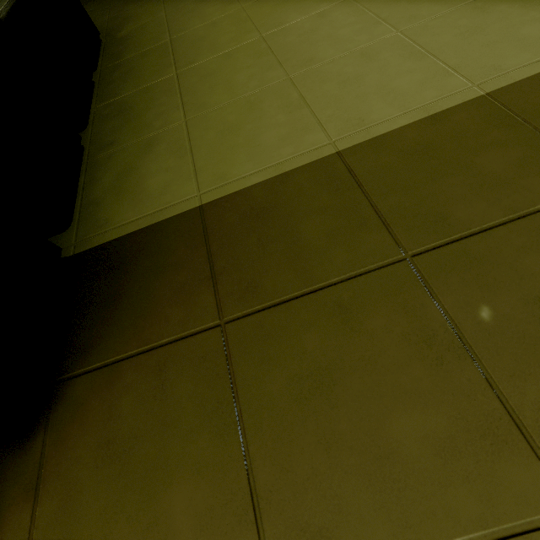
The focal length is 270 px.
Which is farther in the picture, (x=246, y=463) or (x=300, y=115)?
(x=300, y=115)

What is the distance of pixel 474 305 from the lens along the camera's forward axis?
1.92 feet

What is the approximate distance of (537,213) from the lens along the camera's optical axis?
2.13 feet

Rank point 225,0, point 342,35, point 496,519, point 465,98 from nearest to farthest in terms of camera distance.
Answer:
point 496,519, point 465,98, point 342,35, point 225,0

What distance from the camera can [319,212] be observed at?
2.64 feet

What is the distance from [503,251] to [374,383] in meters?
0.43

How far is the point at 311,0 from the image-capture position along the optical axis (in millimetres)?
1513

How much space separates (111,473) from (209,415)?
0.25 meters

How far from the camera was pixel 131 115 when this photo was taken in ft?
4.51

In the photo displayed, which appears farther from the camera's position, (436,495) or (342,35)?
(342,35)

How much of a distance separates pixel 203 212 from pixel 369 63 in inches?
36.1

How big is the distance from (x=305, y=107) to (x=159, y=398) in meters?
1.11

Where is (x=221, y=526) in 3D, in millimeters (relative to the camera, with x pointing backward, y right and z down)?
(-510, -92, 484)

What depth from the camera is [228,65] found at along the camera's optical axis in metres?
1.38

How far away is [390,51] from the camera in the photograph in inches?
43.6

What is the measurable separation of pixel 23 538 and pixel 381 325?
2.97ft

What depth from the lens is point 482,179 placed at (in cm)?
73

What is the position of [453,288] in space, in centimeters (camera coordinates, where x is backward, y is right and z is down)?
(-61, 42, 4)

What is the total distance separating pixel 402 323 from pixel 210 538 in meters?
0.57

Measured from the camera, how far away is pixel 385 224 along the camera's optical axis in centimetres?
73

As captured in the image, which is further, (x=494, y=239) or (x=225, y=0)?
(x=225, y=0)

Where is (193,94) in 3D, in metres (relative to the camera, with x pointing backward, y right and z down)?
(-1.32, -0.37, -0.86)

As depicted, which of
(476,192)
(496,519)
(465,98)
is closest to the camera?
(496,519)
